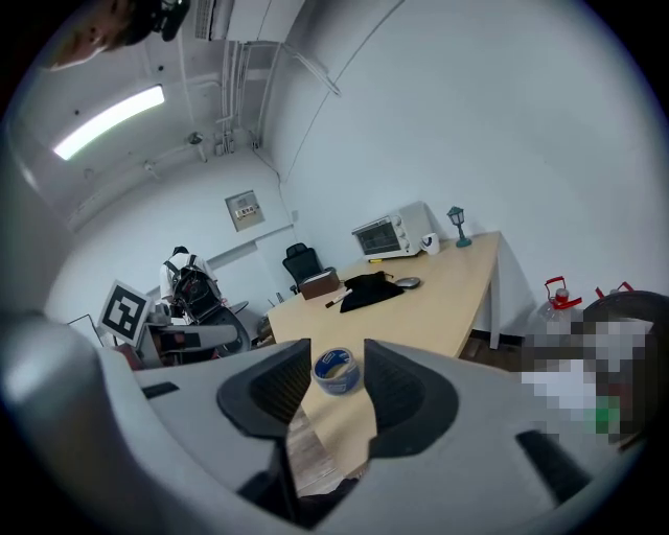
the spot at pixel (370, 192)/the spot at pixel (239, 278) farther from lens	The spot at pixel (239, 278)
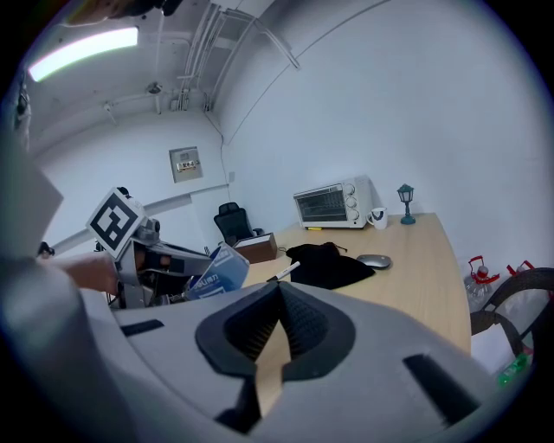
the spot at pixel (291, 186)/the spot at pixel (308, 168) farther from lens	The spot at pixel (291, 186)
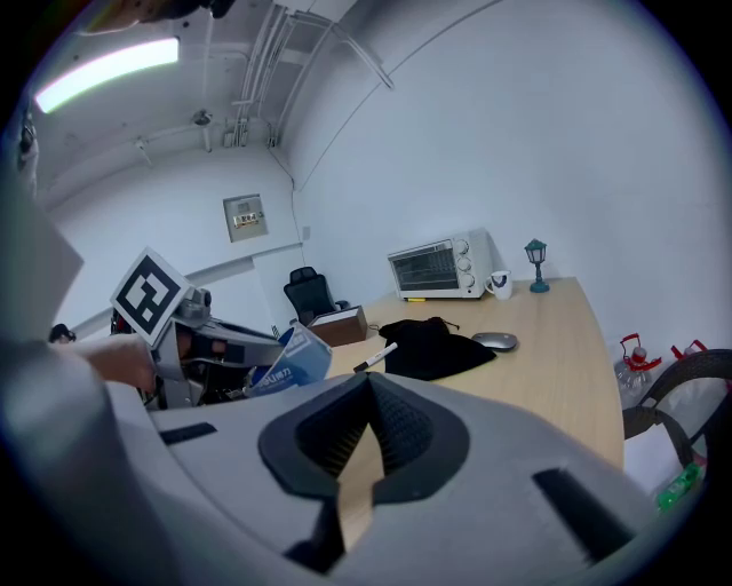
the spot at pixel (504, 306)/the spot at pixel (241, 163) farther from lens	The spot at pixel (241, 163)
